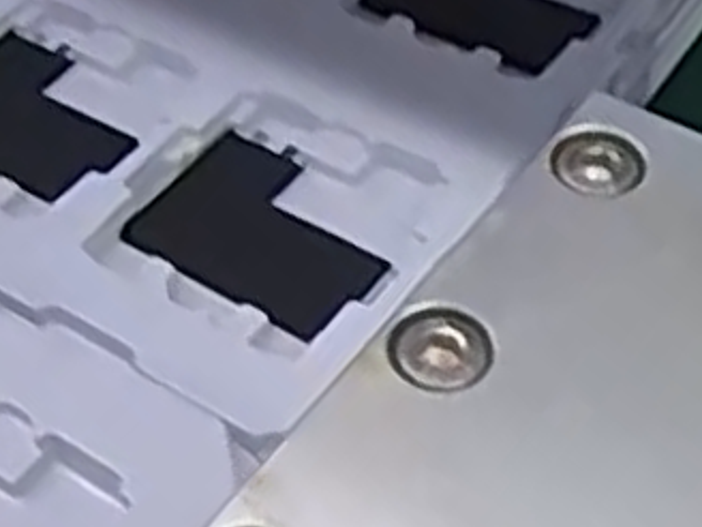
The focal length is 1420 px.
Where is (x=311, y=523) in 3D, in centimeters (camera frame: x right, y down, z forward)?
(-0.4, 2.2, 12.5)

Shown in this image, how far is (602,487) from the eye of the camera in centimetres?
13.0

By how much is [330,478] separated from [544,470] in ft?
0.064

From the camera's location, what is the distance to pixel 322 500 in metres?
0.126

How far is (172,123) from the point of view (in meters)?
0.458

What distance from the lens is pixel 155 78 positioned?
19.08 inches

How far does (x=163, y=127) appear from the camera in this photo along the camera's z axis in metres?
0.457

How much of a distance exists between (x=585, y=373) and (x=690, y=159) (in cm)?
2.9

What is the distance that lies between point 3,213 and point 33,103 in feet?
0.188

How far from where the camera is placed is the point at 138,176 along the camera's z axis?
0.457 meters

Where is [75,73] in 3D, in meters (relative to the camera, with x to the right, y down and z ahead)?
(-0.098, -0.067, 0.495)

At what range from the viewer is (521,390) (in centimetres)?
13.5

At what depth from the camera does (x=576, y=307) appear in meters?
0.141

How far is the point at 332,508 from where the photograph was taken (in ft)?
0.412

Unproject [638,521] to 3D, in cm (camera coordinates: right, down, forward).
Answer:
(2.5, 2.2, 12.8)
